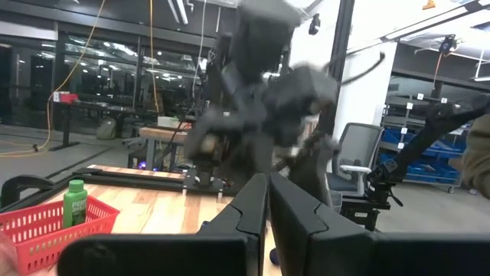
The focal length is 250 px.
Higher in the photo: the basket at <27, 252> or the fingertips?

the fingertips

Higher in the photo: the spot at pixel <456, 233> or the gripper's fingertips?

the gripper's fingertips

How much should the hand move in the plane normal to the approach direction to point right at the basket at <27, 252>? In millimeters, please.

314 mm left; 207 mm down

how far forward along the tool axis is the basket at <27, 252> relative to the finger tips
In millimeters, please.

around 169 mm

